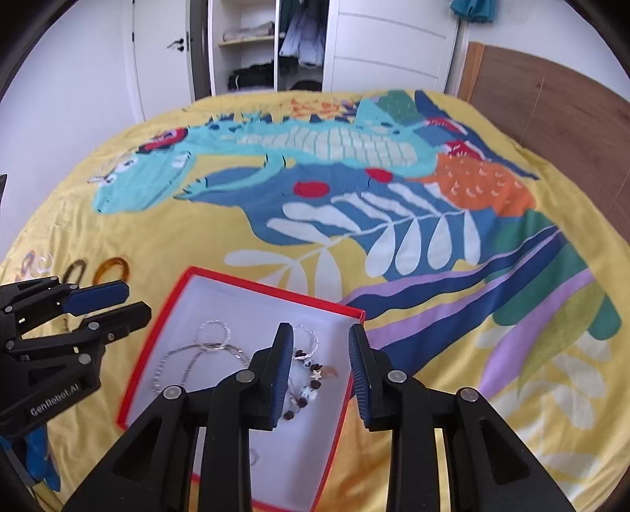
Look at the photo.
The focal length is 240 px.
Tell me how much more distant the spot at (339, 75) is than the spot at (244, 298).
0.779 metres.

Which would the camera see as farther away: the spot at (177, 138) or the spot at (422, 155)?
The spot at (177, 138).

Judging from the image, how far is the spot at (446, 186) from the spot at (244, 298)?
0.415 metres.

